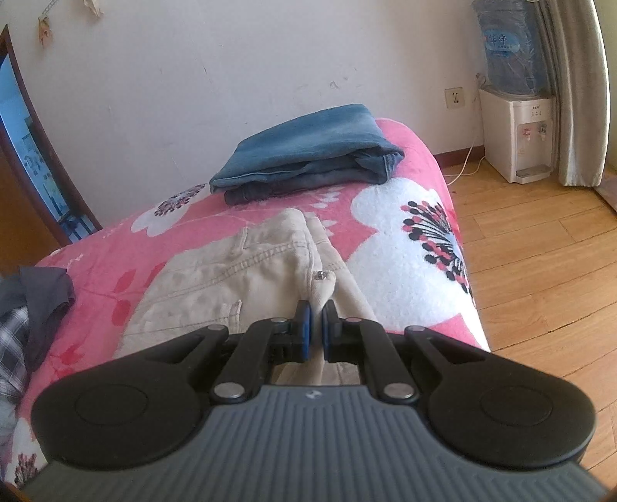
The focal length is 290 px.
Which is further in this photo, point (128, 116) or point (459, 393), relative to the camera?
point (128, 116)

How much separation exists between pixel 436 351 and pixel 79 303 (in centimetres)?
53.5

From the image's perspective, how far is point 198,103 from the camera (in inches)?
43.81

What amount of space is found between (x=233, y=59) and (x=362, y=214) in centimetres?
107.9

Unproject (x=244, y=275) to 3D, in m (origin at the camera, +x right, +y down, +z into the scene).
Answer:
(-0.046, 0.021, 0.196)

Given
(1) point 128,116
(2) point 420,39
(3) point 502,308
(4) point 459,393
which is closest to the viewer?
(4) point 459,393

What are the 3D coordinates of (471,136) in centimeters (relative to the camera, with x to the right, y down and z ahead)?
(71.9, -48.7, 110.5)

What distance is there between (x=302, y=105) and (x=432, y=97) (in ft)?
1.801

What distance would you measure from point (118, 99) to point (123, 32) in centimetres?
35.7

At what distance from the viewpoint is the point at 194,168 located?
52.24 inches

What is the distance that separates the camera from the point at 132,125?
118.1 cm

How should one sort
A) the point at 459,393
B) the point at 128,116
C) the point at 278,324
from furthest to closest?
the point at 128,116
the point at 278,324
the point at 459,393

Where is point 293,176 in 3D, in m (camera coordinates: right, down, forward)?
(-0.022, -0.084, 0.349)

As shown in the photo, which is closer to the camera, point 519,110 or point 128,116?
point 519,110

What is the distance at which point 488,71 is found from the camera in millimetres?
835

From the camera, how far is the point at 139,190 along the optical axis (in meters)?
1.433

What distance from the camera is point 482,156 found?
1150 mm

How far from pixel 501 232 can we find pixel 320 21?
100.1cm

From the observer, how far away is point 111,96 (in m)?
1.077

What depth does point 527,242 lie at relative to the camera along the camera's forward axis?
0.751 m

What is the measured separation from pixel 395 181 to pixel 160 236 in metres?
0.372

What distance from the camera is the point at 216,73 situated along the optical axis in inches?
40.31

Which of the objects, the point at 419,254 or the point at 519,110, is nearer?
the point at 419,254
